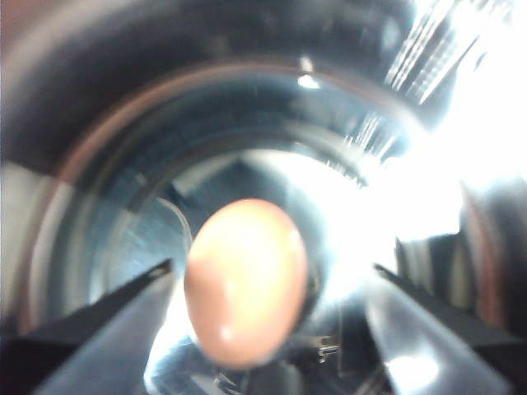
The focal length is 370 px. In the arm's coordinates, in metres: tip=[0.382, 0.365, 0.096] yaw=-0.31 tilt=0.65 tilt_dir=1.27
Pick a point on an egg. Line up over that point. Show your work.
Egg: pixel (245, 276)
Going straight down, the gripper lands at: (269, 267)
Error right in the image ≈ -0.008 m
Error up in the image ≈ -0.004 m
Image right, in the arm's axes = (cos(yaw), sin(yaw)) = (cos(-0.31), sin(-0.31)) = (0.952, -0.305)
Image up, in the arm's axes = (-sin(yaw), cos(yaw)) = (0.305, 0.952)
Move = error right · image right + error up · image up = -0.008 · (0.952, -0.305) + (-0.004) · (0.305, 0.952) = (-0.009, -0.001) m
New position = tip + move = (0.382, 0.365) + (-0.009, -0.001) = (0.373, 0.364) m
Distance to move = √((-0.009)² + (-0.001)²) = 0.009 m
Lined up already (within 0.02 m)? 0.009 < 0.02, so yes
